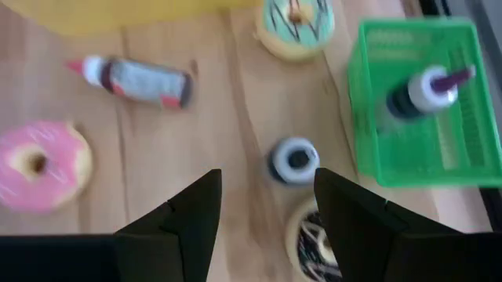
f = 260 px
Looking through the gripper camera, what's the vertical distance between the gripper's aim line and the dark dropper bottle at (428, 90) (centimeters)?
Up by 2.5 cm.
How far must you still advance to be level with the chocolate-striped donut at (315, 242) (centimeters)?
7.7 cm.
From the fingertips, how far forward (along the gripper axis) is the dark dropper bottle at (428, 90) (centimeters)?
8.4 cm.
